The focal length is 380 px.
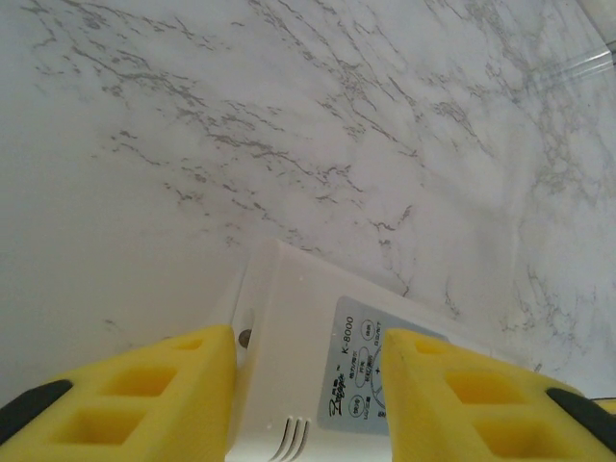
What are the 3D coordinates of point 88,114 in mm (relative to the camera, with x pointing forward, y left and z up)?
(90, 53, 28)

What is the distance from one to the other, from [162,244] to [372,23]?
5.50 inches

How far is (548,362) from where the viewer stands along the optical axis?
0.242m

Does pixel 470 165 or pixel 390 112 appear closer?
pixel 390 112

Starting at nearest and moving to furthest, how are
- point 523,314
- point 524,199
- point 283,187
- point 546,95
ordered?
point 283,187 < point 523,314 < point 524,199 < point 546,95

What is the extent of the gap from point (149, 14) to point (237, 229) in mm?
64

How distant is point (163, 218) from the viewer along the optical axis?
0.320ft

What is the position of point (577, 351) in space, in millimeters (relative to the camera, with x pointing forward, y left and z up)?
(279, -202, -92)

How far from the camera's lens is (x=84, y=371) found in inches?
2.67

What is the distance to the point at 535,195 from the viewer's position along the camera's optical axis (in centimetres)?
27.1

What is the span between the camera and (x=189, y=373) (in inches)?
2.64

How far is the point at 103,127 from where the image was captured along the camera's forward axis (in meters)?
0.091

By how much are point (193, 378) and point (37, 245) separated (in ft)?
0.151

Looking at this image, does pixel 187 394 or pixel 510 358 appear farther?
pixel 510 358

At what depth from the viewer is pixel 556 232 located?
0.290 m

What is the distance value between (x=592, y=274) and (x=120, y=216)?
1.271ft

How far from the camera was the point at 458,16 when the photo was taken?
0.232m
